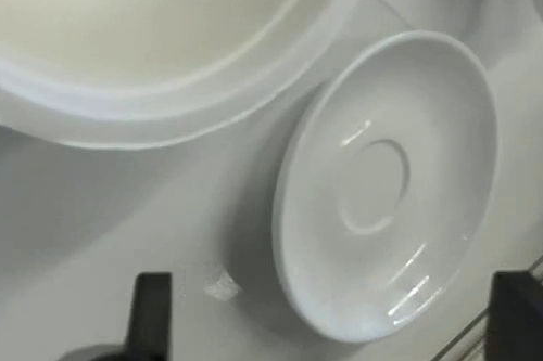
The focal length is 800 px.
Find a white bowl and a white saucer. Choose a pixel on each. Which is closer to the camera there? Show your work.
White bowl: at (105, 14), depth ≈ 21.0 cm
White saucer: at (386, 182), depth ≈ 30.6 cm
Depths: 21.0 < 30.6
Closer: white bowl
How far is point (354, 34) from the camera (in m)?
0.282
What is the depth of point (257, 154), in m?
0.273
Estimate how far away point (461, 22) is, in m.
0.315
